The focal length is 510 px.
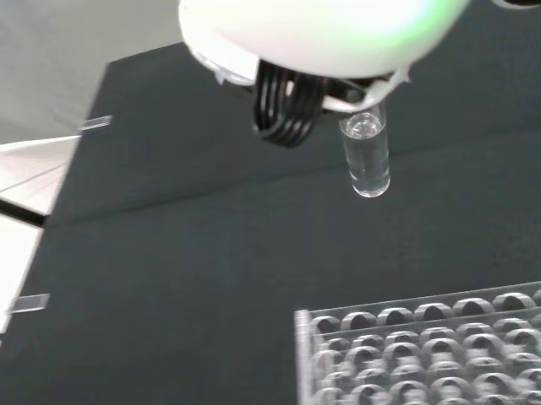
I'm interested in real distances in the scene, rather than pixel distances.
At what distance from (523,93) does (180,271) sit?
38.9cm

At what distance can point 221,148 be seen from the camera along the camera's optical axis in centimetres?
61.4

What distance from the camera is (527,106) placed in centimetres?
51.3

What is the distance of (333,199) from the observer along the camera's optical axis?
1.679ft

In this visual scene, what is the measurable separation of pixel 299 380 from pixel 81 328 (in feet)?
0.752

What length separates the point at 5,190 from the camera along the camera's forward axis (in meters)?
1.961

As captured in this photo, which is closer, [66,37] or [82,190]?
[82,190]

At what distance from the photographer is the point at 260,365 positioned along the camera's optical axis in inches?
16.66

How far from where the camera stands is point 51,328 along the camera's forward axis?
51.6 centimetres

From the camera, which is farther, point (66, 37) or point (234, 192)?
point (66, 37)

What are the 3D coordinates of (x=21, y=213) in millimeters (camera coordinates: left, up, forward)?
(322, -13, 668)

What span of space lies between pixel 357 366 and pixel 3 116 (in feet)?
6.162

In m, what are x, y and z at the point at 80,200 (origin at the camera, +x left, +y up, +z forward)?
(0.234, 0.004, 0.632)

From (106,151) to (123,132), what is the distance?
1.45 inches

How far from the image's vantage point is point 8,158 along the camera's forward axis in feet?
6.827

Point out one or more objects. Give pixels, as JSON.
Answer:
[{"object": "tube", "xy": [364, 156]}]

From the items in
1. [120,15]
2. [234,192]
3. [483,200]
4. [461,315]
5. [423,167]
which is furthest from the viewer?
[120,15]

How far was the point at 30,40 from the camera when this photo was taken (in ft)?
5.170
